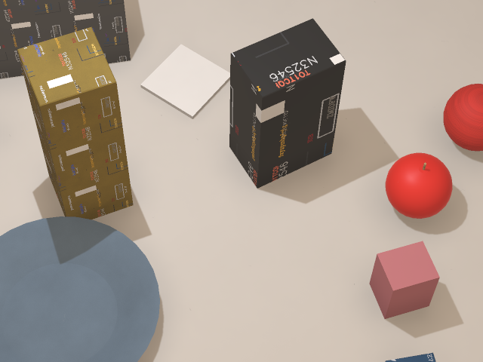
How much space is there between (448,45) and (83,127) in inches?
19.28

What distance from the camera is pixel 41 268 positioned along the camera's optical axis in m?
1.09

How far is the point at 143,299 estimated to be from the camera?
1.06m

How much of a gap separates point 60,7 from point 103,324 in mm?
345

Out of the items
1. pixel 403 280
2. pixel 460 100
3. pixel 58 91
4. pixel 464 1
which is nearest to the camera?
pixel 58 91

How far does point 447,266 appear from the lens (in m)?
1.10

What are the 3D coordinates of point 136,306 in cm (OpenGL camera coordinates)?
(-10.4, -12.5, -106.1)

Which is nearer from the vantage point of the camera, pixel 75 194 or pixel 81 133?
pixel 81 133

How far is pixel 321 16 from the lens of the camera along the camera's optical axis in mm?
1285

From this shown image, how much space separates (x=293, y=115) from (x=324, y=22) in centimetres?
24.8

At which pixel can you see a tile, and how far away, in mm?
[186,81], 1222 mm

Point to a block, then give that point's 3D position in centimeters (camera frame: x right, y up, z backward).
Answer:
[404,280], at (15.6, -9.5, -102.5)

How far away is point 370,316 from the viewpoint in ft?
3.52

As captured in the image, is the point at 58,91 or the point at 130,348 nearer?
the point at 58,91

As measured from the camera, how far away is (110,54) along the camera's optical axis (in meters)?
1.23

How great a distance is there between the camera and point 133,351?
1027mm

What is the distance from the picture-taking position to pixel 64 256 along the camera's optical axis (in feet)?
3.60

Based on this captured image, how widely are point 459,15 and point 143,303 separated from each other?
21.06 inches

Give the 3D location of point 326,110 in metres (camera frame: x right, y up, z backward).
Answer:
(0.087, 0.072, -1.096)
